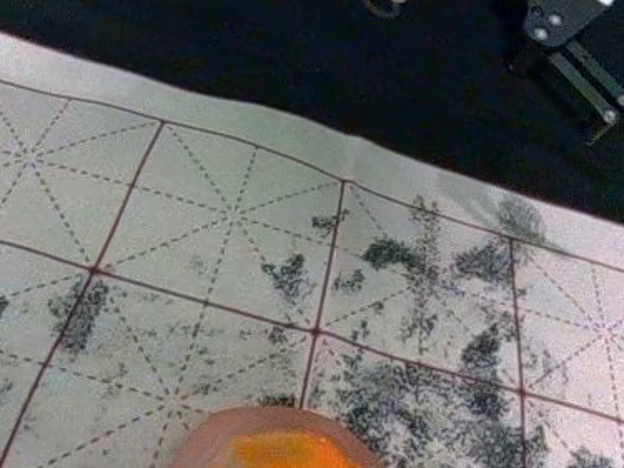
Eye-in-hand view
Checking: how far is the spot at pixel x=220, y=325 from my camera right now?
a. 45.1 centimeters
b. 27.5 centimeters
b. 27.5 centimeters
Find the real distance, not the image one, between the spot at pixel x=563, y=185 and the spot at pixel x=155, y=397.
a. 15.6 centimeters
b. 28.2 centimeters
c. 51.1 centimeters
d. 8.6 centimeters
b. 28.2 centimeters
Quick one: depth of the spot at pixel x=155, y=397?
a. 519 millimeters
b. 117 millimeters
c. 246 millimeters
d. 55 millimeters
c. 246 millimeters
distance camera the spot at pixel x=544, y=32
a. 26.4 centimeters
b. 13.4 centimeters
a. 26.4 centimeters
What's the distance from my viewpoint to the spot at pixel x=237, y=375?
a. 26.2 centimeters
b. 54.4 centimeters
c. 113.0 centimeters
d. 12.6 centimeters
a. 26.2 centimeters
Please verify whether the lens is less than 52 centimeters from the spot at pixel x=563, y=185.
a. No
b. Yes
b. Yes
